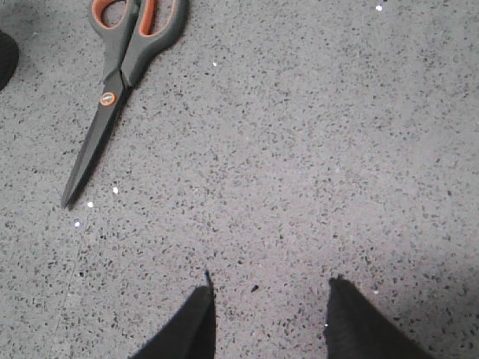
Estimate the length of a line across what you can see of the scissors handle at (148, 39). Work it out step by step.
Actual span ≈ 2.8 cm
Edges: (131, 34), (169, 46)
Span in the image = √((169 − 131)² + (46 − 34)²) = 40 px
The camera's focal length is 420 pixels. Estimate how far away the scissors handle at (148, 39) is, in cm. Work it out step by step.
Depth = focal length × actual span / span in the image = 420 × 2.8 / 40 = 29.4 cm
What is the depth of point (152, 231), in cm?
25.7
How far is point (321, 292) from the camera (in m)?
0.226
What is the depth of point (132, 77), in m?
0.300
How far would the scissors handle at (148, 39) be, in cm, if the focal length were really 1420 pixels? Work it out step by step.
Depth = focal length × actual span / span in the image = 1420 × 2.8 / 40 = 99.4 cm
